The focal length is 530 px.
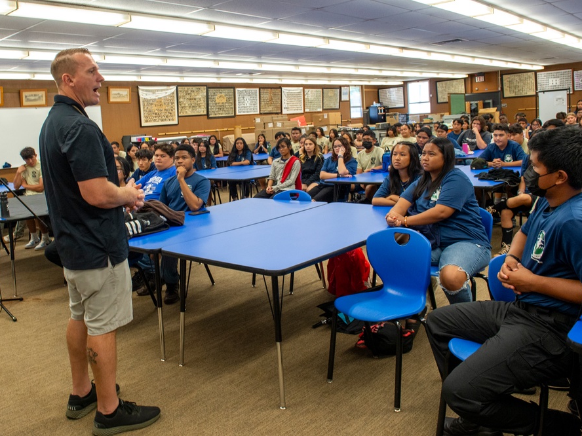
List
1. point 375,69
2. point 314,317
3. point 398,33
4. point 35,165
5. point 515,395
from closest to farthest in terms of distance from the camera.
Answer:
point 515,395 → point 314,317 → point 35,165 → point 398,33 → point 375,69

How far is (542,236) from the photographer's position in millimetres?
1965

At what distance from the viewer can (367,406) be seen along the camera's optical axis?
2543 millimetres

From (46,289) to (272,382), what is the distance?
9.68 feet

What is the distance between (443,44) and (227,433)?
32.4 feet

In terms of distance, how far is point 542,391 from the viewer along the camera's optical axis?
6.27 ft

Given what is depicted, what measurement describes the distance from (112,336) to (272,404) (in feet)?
2.77

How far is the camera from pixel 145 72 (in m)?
11.6

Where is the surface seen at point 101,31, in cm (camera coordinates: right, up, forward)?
(-234, 231, 655)

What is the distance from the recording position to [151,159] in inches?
218

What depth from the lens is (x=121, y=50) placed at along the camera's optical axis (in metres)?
8.23

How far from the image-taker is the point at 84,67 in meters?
2.21

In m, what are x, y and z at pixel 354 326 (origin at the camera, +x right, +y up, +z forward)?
(0.40, -0.68, 3.37)

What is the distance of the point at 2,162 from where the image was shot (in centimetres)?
1096

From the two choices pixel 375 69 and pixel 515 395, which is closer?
pixel 515 395

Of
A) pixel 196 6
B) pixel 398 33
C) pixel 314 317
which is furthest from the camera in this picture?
pixel 398 33

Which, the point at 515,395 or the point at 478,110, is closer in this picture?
the point at 515,395

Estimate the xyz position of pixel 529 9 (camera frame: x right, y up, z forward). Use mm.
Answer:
(3478, 3040, 7818)

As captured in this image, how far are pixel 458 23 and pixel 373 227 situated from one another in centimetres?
610

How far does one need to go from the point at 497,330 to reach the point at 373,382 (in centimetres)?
86

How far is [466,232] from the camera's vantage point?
3.23 m

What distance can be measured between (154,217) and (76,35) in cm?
431

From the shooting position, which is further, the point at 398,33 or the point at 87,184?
the point at 398,33
